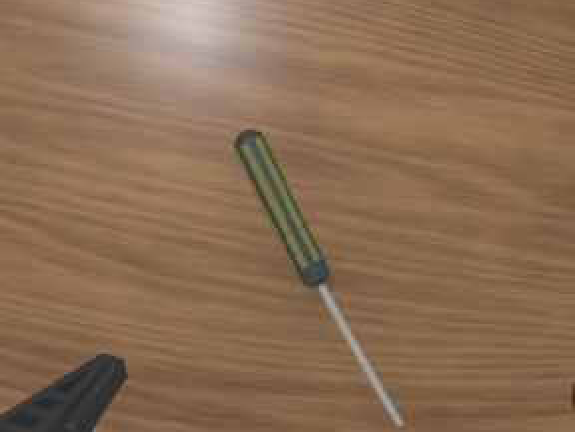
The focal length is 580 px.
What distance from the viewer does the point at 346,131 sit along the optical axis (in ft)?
0.837

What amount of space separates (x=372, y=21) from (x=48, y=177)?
16.5cm

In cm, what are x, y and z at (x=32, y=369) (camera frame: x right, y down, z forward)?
(-12.3, 7.3, 25.4)

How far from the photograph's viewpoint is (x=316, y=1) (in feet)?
0.831

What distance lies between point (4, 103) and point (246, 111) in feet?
0.384

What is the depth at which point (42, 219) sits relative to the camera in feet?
0.828

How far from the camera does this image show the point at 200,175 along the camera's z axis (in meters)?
0.254

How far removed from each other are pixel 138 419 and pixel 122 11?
18.5cm

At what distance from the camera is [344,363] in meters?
0.258

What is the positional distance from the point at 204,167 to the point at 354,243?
0.074 m

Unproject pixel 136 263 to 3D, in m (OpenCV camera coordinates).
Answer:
(-0.068, 0.021, 0.254)

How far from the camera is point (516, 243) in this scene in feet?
0.849

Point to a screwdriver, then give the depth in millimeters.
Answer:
(296,235), 242 millimeters

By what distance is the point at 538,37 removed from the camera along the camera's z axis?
0.842 ft

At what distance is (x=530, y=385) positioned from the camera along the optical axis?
261mm
